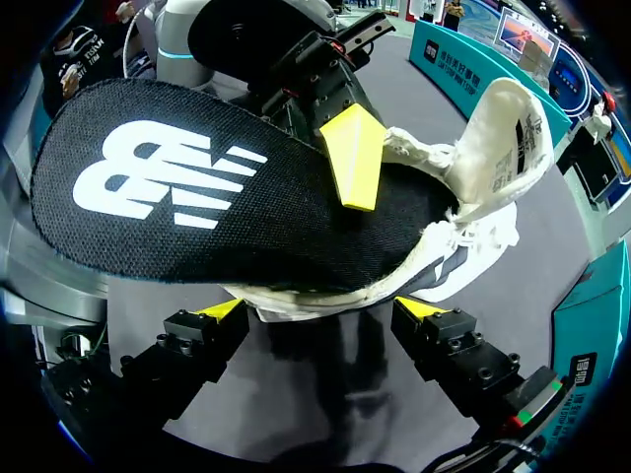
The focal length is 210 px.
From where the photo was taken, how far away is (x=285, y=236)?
0.067 meters

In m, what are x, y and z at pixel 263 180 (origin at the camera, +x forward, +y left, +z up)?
(0.064, 0.018, 0.015)

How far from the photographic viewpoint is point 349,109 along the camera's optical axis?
7.8 centimetres

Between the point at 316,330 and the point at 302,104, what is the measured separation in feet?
0.553

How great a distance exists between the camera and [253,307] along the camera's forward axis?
17.0cm

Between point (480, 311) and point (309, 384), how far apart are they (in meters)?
0.183

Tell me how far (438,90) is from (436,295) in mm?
432

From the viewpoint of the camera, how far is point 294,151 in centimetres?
7.3

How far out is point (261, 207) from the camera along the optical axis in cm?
6.3

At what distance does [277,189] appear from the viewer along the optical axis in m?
0.067

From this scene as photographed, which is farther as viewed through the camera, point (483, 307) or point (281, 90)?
point (483, 307)

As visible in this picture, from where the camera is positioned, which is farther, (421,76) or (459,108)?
(421,76)

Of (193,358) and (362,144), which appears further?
(362,144)

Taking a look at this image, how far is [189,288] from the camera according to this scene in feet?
0.583

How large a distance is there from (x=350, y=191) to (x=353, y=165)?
0.42 inches

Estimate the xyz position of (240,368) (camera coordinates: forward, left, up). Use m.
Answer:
(0.146, 0.072, -0.127)

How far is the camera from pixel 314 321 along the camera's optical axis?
0.166m
